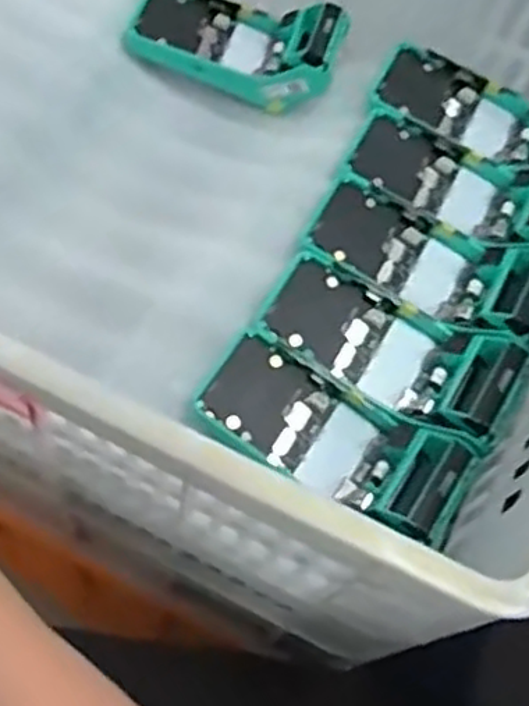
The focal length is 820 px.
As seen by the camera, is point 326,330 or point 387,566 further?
point 326,330

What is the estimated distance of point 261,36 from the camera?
0.724 metres

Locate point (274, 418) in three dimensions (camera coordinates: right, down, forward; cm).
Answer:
(0.5, 4.3, 54.5)

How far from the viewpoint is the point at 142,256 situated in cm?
60.6

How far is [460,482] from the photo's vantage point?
0.511 m

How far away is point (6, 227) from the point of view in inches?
24.02

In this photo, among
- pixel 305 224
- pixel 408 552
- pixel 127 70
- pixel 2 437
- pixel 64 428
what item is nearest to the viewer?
pixel 408 552

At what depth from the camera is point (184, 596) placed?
722 mm

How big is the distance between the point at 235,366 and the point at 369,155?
0.675 feet

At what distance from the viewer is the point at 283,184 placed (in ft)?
2.101

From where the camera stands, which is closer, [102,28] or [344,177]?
[344,177]

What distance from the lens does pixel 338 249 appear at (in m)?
0.600

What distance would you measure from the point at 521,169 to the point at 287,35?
0.224m

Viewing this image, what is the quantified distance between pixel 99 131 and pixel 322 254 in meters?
0.217

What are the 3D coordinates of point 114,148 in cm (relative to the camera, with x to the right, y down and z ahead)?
(-12.2, -16.6, 65.6)

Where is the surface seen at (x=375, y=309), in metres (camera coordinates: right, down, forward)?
(0.075, -0.031, 0.589)

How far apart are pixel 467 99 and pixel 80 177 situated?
1.053ft

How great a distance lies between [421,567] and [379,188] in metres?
0.343

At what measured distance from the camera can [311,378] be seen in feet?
1.841

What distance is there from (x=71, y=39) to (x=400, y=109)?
27.9cm

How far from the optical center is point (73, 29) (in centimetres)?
68.4

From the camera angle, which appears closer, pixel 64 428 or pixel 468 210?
pixel 64 428

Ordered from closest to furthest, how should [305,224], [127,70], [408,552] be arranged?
[408,552] → [305,224] → [127,70]
